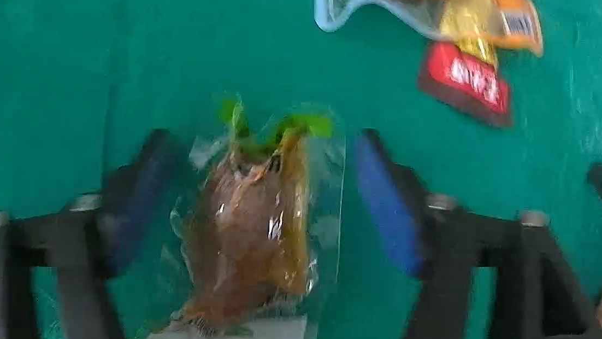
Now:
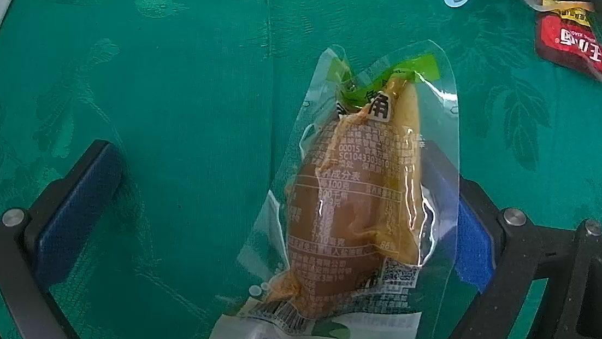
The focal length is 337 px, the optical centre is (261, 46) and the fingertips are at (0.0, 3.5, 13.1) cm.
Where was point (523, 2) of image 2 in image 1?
[413, 29]
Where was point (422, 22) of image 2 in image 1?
[285, 47]
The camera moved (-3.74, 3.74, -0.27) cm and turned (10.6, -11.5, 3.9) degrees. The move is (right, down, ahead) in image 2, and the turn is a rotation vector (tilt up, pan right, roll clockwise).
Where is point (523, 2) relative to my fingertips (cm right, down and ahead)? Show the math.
Same point in image 1: (413, 29)
Lens distortion: too large to triangulate
Depth by eye: about 15.7 cm
Right of the camera: about 15.9 cm
Down from the camera: about -2.7 cm
From the fingertips = (right, down, depth) - fingertips = (15.9, -2.7, 15.7) - (0.0, 3.5, 13.1) = (15.9, -6.2, 2.6) cm
Between the fingers? no
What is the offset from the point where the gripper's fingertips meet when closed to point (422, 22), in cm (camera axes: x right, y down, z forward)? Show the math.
Same point in image 1: (285, 47)
Lens distortion: noticeable, but triangulation still works here
Without the rotation = (285, 47) rotated by (-10.6, 11.5, -3.9) degrees = (358, 107)
Parallax in y = 107 - 22 = 85 px
Pixels from centre = 107 - 46 = 61 px
Depth = (focal length * move down - pixels from centre * move ahead) / parallax = (337 * 3.74 - 61 * (-0.27)) / 85 = (1260.38 - (-16.47)) / 85 = 1276.85 / 85 = 15.0 cm
Right of the camera: about 7.8 cm
Down from the camera: about -1.2 cm
From the fingertips = (right, down, depth) - fingertips = (7.8, -1.2, 15.0) - (0.0, 3.5, 13.1) = (7.8, -4.7, 1.9) cm
Between the fingers? no
